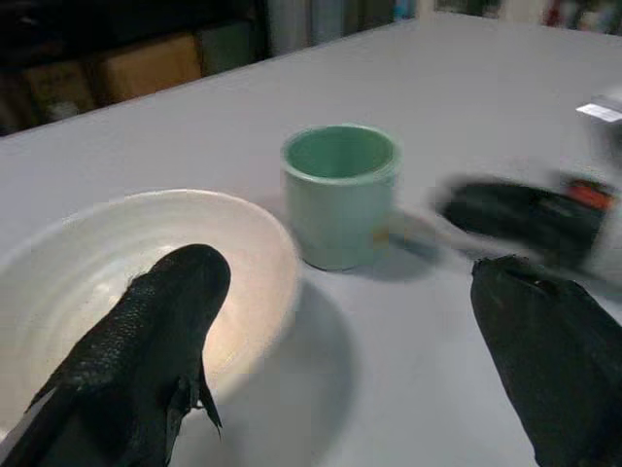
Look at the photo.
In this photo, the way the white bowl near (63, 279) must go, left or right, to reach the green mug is right.
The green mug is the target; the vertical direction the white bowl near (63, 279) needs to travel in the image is up.
